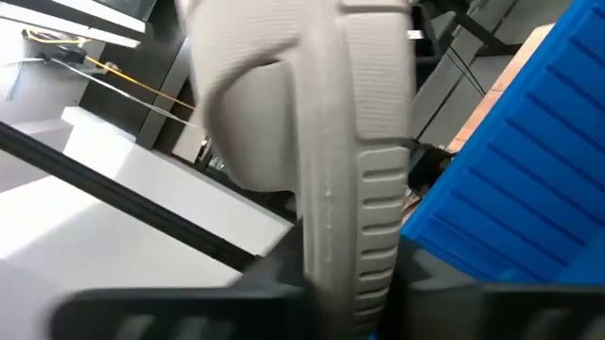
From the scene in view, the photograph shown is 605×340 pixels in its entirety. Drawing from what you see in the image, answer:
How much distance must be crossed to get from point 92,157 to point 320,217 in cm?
368.4

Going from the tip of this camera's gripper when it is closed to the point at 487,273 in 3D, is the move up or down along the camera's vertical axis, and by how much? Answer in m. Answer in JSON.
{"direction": "down", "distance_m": 0.111}

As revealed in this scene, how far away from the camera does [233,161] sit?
3.11 inches

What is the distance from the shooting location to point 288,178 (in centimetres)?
7.7

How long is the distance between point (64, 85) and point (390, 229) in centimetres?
366.2

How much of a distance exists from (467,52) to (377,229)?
336.1 centimetres

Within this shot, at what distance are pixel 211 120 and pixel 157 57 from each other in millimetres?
3486

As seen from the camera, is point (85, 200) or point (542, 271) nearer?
point (542, 271)

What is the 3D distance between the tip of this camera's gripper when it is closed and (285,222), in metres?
3.552

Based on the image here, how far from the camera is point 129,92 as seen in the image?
306.4 centimetres

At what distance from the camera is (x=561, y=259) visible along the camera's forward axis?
0.376m

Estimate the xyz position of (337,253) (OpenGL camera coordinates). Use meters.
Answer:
(0.006, -0.017, -0.062)

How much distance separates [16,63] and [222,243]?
9.313ft

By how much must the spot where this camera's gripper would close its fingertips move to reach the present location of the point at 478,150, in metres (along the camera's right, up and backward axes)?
(0.179, 0.040, -0.231)

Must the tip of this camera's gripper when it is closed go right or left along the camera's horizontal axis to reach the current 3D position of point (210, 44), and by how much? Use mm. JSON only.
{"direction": "left", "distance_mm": 31}

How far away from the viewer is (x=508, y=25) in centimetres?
260.5

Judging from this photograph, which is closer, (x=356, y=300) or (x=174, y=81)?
(x=356, y=300)

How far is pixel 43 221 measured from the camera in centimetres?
264.1

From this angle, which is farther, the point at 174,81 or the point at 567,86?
the point at 174,81

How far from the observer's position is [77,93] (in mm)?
2996

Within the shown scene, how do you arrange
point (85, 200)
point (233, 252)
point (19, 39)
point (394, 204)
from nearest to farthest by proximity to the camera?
1. point (394, 204)
2. point (233, 252)
3. point (19, 39)
4. point (85, 200)

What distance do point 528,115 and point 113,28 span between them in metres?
2.181

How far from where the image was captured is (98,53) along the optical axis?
286.0 cm

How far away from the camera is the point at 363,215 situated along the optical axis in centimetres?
6.1

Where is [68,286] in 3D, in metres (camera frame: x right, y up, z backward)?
(-1.945, -0.942, -2.460)

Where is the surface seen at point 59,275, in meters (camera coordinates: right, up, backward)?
(-2.028, -0.853, -2.466)

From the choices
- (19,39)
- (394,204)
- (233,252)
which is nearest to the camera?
(394,204)
